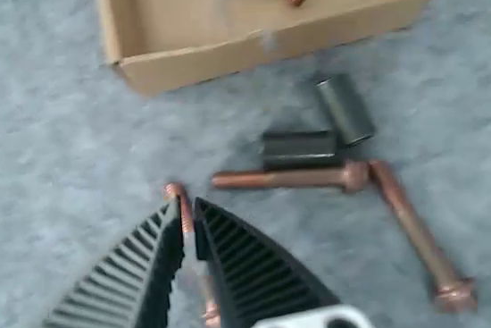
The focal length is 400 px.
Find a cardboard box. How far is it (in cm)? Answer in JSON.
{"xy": [168, 39], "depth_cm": 21.1}
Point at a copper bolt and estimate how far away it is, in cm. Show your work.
Location: (350, 177)
Edge pixels: (212, 176), (368, 176)
Size in pixels = 368 - 212 = 156 px
True size ≈ 7.2 cm
Depth = focal length · true size / size in pixels = 400 · 7.2 / 156 = 18.5 cm
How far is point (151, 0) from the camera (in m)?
0.217
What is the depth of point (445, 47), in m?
0.187
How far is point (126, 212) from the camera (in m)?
0.204
